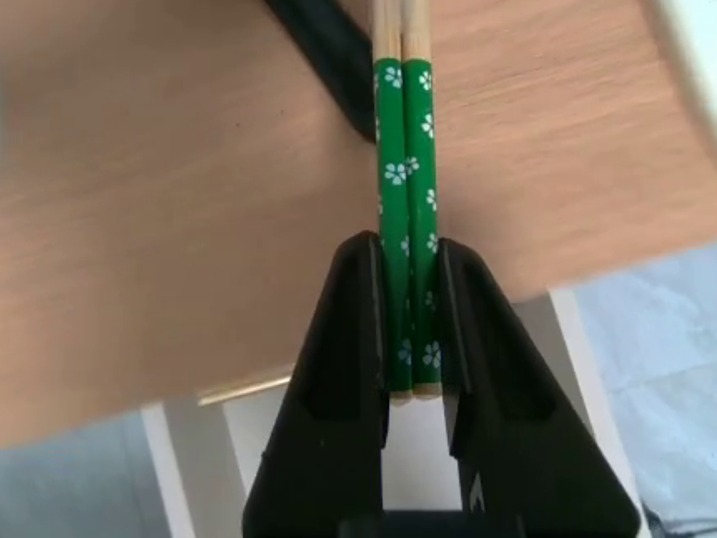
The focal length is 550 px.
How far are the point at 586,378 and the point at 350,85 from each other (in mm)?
322

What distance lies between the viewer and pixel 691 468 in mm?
884

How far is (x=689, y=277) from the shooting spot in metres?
0.893

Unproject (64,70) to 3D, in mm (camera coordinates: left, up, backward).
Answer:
(93, 63, -173)

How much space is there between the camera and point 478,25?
0.564 feet

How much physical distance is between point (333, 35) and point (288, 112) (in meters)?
0.027

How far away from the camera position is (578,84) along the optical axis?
169mm

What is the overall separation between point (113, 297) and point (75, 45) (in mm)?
81

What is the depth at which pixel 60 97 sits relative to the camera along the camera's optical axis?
173mm

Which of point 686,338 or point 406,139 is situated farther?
point 686,338

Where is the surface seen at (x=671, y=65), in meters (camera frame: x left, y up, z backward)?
(-0.098, 0.064, -0.168)

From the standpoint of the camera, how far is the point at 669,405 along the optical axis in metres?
0.889

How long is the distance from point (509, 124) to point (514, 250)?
0.129 feet

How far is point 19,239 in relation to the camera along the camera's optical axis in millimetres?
169

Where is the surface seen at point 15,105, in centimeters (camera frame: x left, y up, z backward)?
(10.8, 5.2, -17.3)

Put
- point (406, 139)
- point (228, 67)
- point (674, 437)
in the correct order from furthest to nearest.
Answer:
1. point (674, 437)
2. point (228, 67)
3. point (406, 139)

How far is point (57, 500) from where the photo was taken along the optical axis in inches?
36.71

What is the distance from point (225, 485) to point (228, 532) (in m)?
0.039

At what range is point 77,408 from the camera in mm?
166

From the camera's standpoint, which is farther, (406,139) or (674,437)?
(674,437)

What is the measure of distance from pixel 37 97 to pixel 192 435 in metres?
0.337

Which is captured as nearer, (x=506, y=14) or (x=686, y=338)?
(x=506, y=14)

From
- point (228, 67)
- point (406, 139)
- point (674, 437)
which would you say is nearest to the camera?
point (406, 139)
